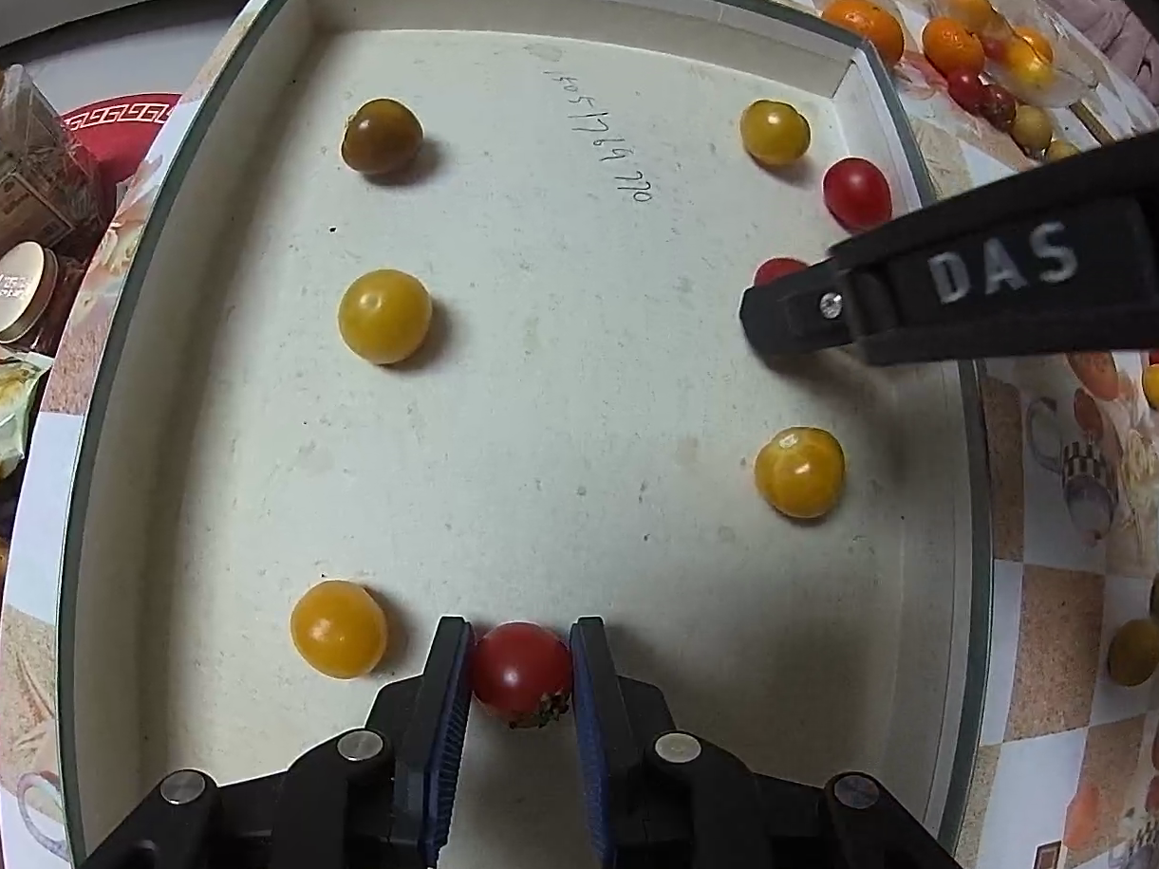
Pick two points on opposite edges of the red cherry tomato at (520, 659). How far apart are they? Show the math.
Physical size ≈ 2.1 cm
Endpoints: (519, 621), (523, 726)
Size in the image = √((523 - 519)² + (726 - 621)²) = 105 px
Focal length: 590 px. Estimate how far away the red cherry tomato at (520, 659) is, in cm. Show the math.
Distance from the camera = focal length · physical size / size in the image = 590 · 2.1 / 105 = 11.8 cm
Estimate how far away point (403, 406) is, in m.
0.138
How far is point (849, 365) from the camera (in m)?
0.147
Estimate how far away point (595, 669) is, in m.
0.100
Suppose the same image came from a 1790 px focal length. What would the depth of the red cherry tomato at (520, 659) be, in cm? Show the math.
Distance from the camera = focal length · physical size / size in the image = 1790 · 2.1 / 105 = 35.8 cm
